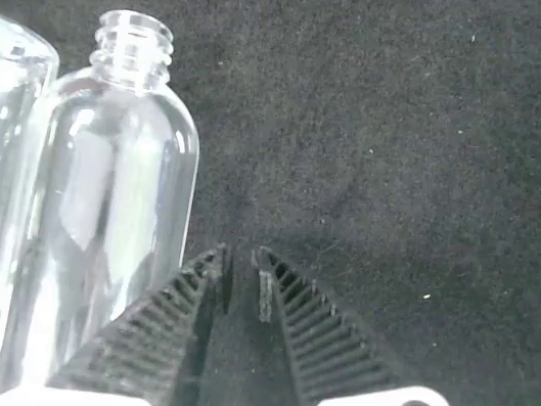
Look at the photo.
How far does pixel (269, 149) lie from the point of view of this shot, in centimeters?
14.0 centimeters
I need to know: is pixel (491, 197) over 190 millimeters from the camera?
No
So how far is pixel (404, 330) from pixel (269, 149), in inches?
2.6 inches
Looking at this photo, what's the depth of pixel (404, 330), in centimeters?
13.9 centimeters
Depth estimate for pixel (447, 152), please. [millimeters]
141 millimeters
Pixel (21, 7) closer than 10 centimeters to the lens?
No
